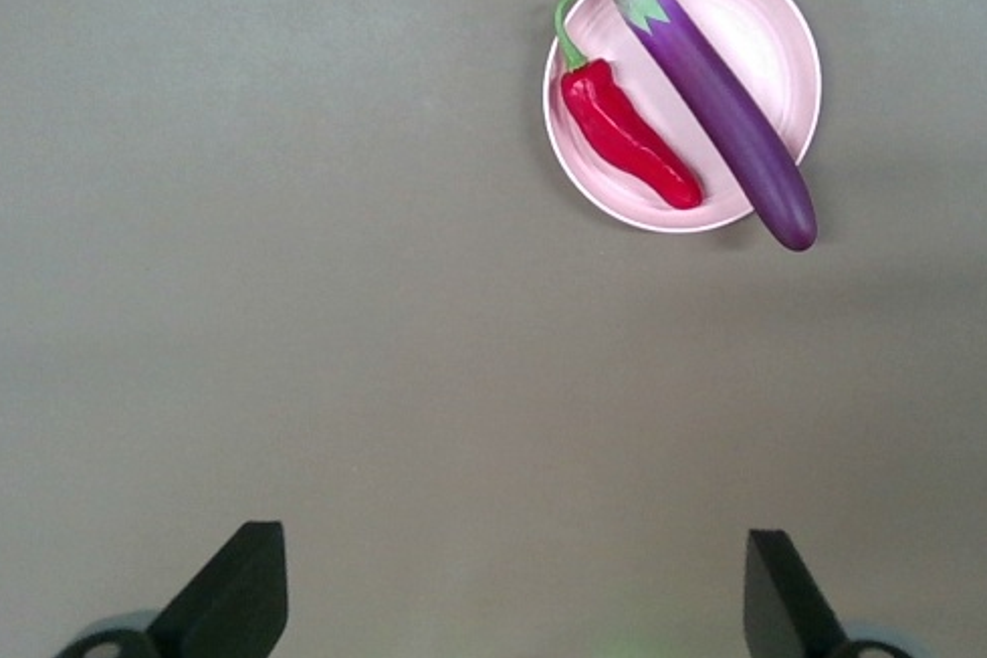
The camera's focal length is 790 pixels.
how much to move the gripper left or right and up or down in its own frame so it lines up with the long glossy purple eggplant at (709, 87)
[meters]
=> right 0.105 meters, then up 0.158 meters
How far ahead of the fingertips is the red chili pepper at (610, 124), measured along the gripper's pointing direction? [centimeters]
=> roughly 39.8 centimeters
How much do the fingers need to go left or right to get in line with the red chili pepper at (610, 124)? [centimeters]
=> right 4.1 centimeters
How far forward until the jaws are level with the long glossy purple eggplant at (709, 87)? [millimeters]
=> roughly 371 millimeters
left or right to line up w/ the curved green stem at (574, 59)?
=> right
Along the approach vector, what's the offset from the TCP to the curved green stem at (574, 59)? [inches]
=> roughly 15.7 inches
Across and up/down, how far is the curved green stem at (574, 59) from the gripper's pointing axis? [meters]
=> right 0.016 meters, then up 0.181 meters
